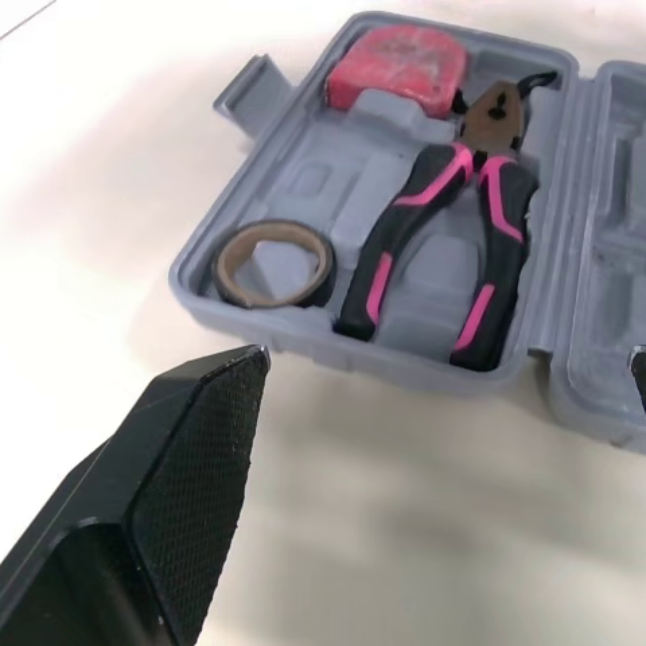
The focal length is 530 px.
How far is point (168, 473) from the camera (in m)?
0.06
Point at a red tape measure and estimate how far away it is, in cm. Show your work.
Position in the image: (399, 82)
Opposite edges: (336, 63), (465, 75)
Span in pixels = sqrt((465 - 336)^2 + (75 - 63)^2) = 130 px
Physical span: about 6.0 cm
Distance from the camera = focal length * physical span / span in pixels = 530 * 6.0 / 130 = 24.5 cm
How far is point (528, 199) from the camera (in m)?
0.21
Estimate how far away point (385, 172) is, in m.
0.22
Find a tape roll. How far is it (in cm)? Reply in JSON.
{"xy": [277, 263], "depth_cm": 19.1}
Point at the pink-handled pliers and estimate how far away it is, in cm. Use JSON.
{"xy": [505, 222], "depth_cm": 19.8}
